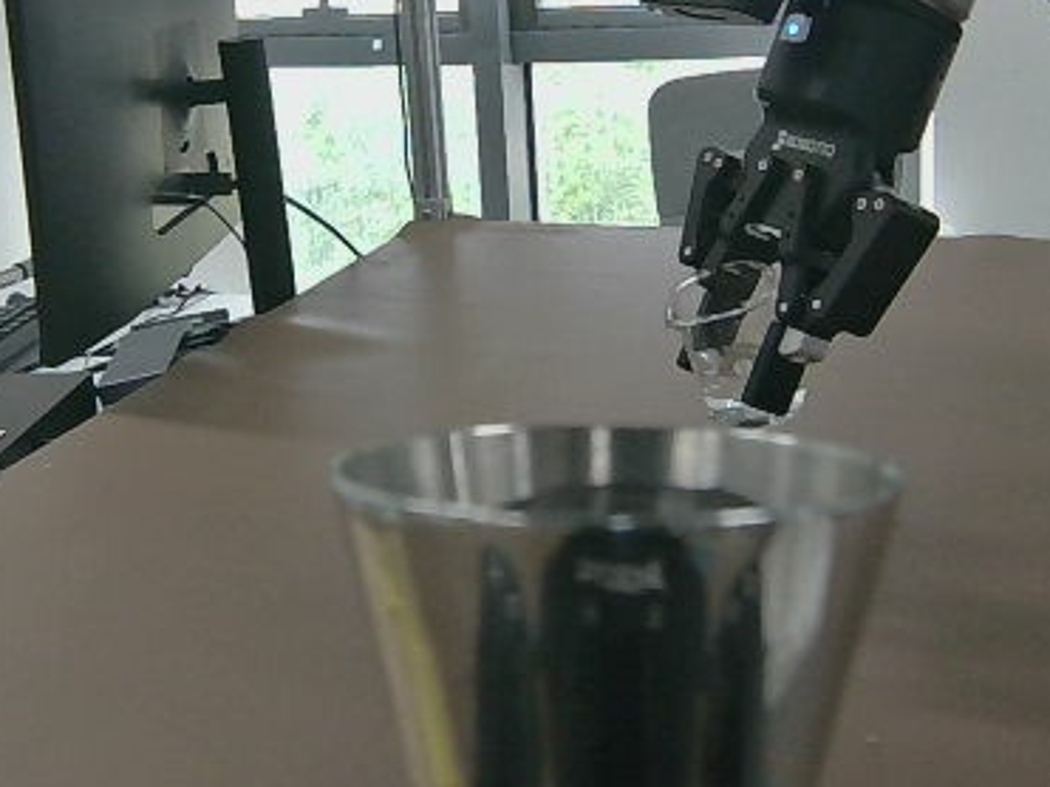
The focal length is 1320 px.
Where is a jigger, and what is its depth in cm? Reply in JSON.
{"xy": [615, 610], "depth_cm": 19.6}
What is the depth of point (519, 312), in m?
1.105
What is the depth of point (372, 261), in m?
1.292
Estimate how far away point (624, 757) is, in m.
0.194
